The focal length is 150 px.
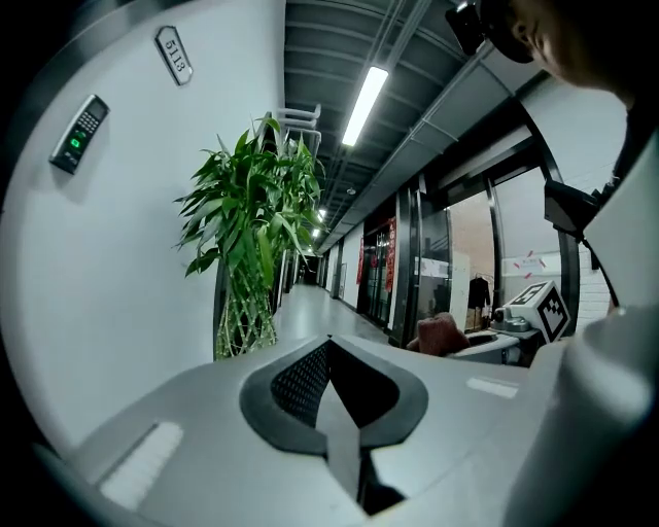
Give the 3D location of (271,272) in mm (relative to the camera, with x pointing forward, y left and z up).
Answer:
(453, 174, -36)

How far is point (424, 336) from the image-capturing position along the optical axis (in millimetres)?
152

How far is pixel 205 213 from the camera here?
40.6 cm

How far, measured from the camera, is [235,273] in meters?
0.586

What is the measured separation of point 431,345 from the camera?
147 millimetres

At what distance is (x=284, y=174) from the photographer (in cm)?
57.5

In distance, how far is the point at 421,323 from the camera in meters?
0.159

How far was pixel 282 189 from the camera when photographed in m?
0.597

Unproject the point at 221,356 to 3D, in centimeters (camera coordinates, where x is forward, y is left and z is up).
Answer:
(52.2, 45.4, -41.0)

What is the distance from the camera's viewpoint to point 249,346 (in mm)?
586

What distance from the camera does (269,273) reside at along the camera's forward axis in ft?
1.486
